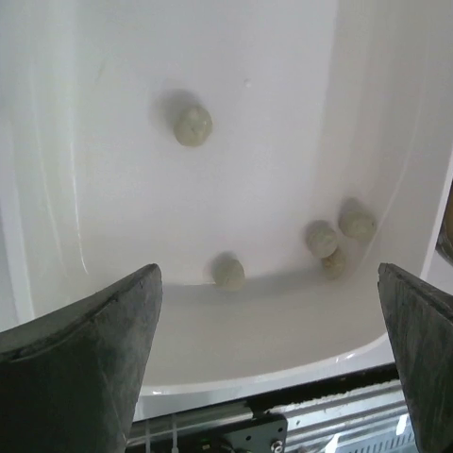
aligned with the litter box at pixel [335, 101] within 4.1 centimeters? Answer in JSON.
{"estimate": false}
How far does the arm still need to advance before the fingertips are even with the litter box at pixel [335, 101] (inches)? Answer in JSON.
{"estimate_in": 9.4}
